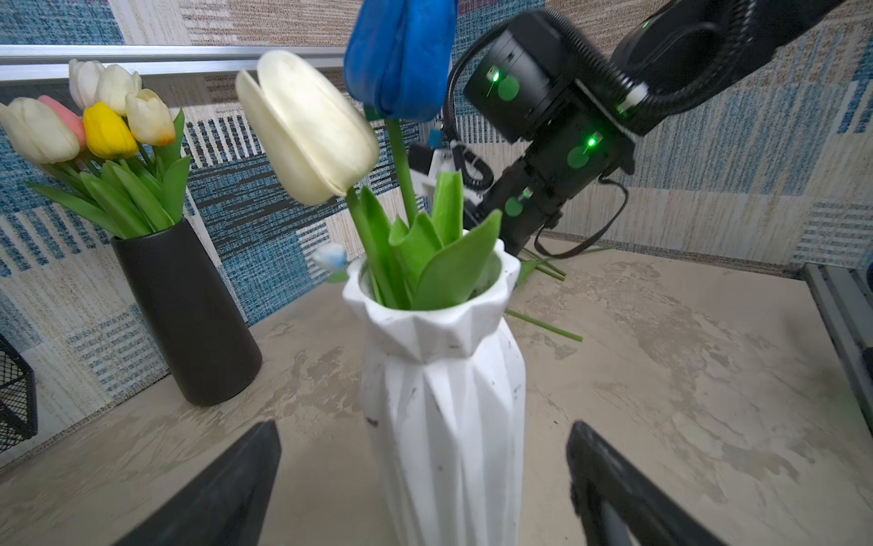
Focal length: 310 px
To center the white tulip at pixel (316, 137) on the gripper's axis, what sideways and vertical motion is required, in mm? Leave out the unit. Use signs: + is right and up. -29, 78
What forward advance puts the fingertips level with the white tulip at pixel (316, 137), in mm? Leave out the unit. 35
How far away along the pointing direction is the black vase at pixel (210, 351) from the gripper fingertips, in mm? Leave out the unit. 231
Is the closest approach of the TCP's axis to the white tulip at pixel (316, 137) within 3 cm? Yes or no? No
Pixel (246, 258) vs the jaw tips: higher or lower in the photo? Higher
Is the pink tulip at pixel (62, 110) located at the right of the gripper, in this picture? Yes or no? No
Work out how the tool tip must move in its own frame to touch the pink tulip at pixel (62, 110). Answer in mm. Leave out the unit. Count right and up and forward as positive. -306, 80, 234
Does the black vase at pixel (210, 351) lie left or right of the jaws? left
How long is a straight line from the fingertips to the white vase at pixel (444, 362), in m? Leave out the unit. 0.027
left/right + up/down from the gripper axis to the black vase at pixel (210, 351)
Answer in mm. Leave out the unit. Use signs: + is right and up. -251, -169
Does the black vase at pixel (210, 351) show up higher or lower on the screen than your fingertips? Higher
